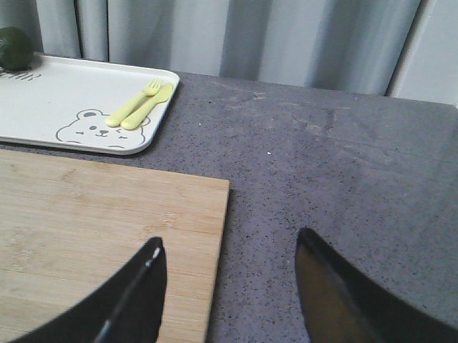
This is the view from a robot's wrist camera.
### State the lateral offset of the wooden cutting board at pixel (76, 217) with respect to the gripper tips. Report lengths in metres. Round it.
Left by 0.15 m.

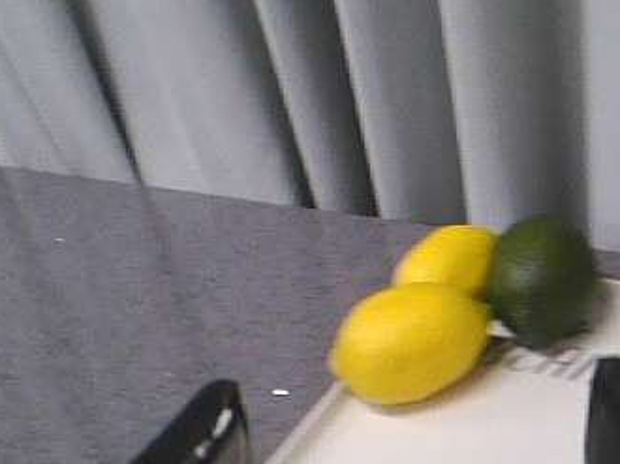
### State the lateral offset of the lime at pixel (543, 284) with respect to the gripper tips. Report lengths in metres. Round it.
Right by 0.07 m.

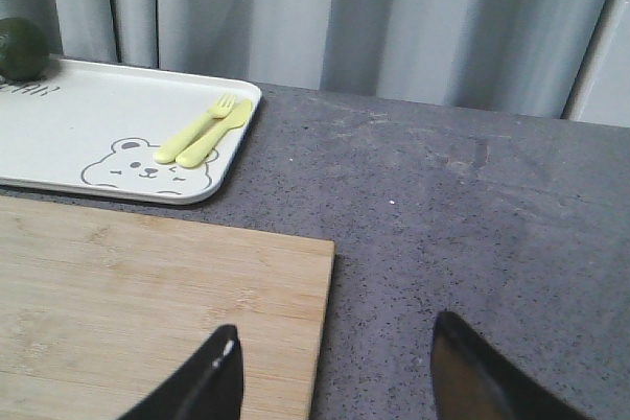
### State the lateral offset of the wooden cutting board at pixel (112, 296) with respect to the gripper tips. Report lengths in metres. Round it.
Left by 0.15 m.

